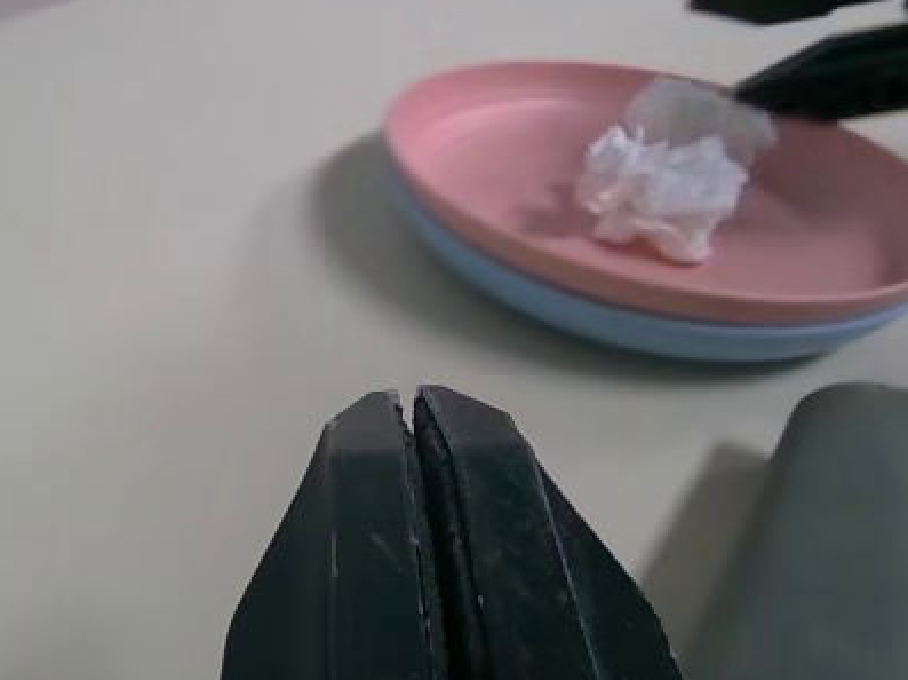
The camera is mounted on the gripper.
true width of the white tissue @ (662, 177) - 5cm.
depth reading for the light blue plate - 26cm.
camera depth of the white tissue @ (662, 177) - 30cm.
